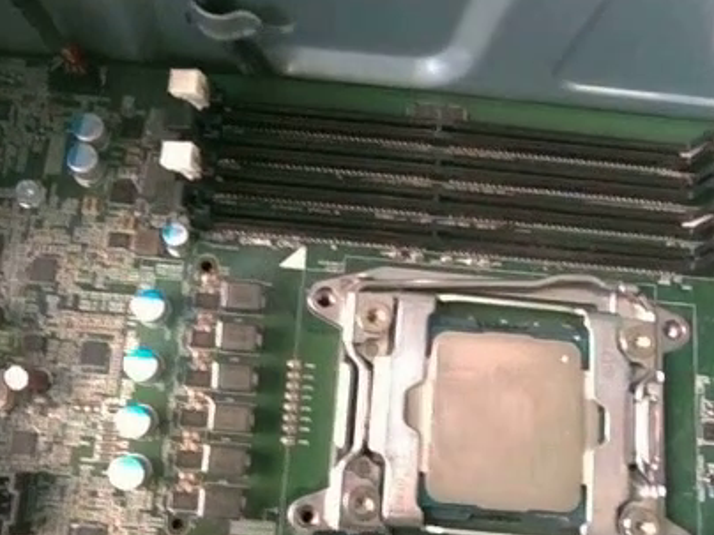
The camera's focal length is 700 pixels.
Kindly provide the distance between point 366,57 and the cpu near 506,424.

10.6 cm

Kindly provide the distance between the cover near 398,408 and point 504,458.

2.8 cm

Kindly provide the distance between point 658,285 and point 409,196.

7.3 cm

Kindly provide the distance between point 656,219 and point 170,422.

14.1 cm

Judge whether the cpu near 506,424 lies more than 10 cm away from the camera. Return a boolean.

True

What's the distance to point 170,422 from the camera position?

17.4 cm

